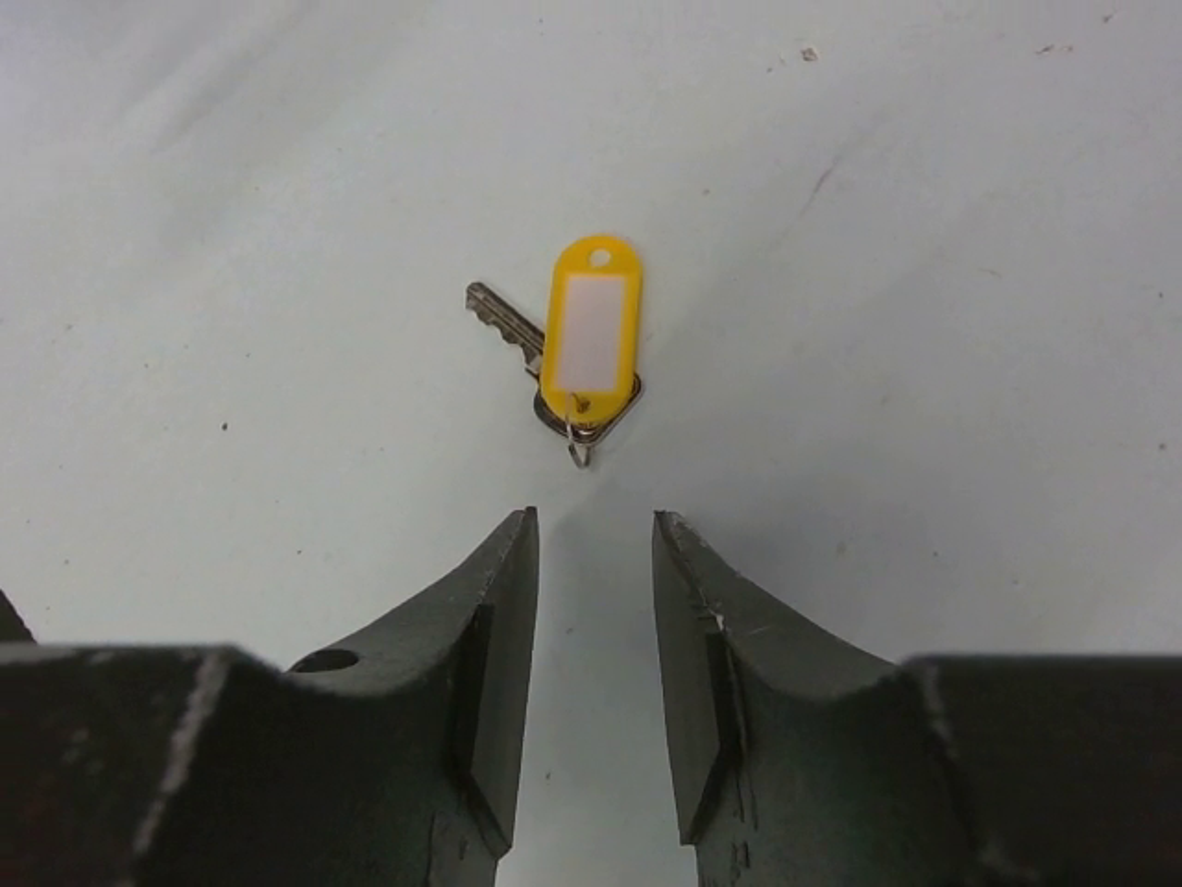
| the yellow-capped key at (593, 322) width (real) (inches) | 1 |
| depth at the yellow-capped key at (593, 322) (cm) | 18 |
